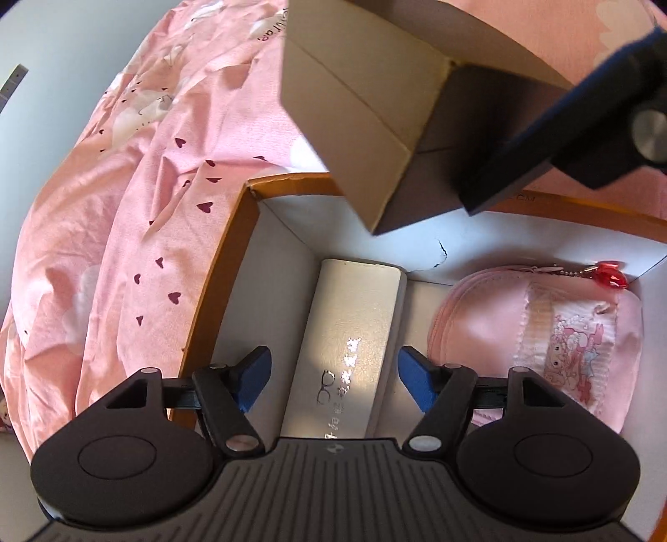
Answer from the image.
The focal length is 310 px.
What's the distance to the spot at 157,405 from the camera position in centimetres?

6.8 centimeters from the camera.

In this picture, how far from the camera is the spot at 466,472 in centimetres?

Approximately 4.7 centimeters.

depth from camera for the spot at 148,139
Answer in centimetres.

I'd estimate 35.5 centimeters.

Distance of the spot at 181,67 from the lens in centimetres?

The depth is 48.2 centimeters.

I'd like the distance from the camera to the spot at 111,154. Answer in centimetres.

Approximately 35.3 centimeters.

From the camera, how far is the spot at 166,79 in centimetres?

47.7 centimeters or so.

